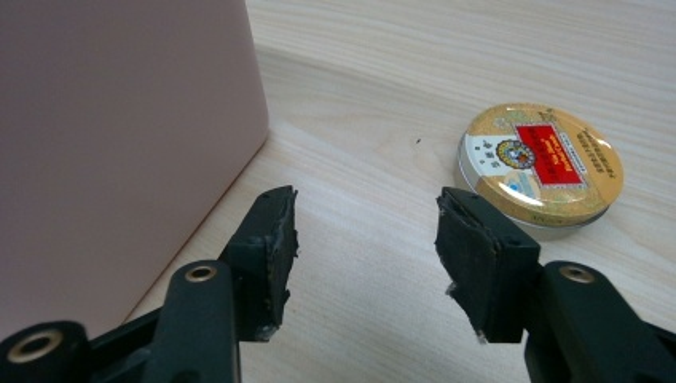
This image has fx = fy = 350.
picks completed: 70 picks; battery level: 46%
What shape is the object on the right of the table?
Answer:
Round and flat
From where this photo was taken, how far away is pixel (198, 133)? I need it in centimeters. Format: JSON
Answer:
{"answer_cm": 14.5}
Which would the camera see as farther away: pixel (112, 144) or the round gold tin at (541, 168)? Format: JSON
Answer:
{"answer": "round gold tin at (541, 168)"}
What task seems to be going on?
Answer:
The open gripper may be about to pick something up from the table, but the exact task isn't clear.
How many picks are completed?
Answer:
70 picks
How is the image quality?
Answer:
The photo is evenly lit and fairly clear, though a bit soft and grainy.
